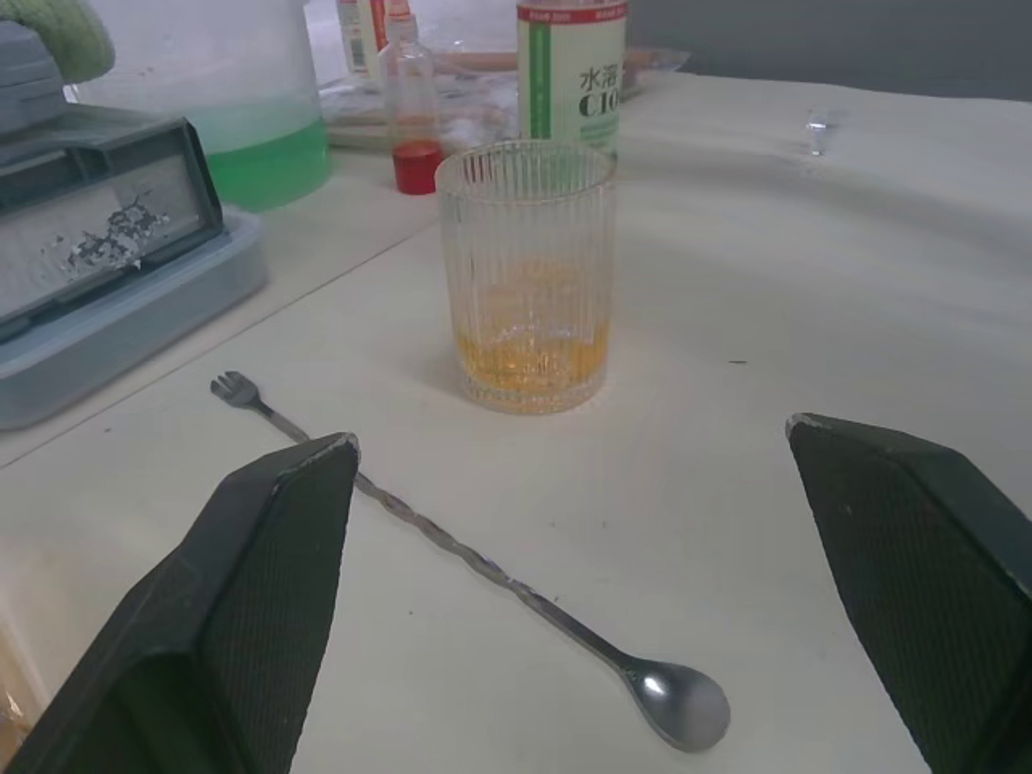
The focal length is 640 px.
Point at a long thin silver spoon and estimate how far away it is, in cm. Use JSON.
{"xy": [682, 702], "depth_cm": 16.7}
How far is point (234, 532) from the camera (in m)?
0.07
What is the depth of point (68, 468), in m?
0.26
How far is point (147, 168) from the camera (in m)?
0.31
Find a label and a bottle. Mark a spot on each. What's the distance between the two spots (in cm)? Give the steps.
Label: at (571, 47), depth: about 35.9 cm
Bottle: at (407, 63), depth: about 43.5 cm
Gap in the image plane: about 11.1 cm
Depth gap = 43.5 - 35.9 = 7.6 cm
Distance = sqrt(gap in the image plane^2 + depth gap^2) = sqrt(11.1^2 + 7.6^2) = 13.5 cm
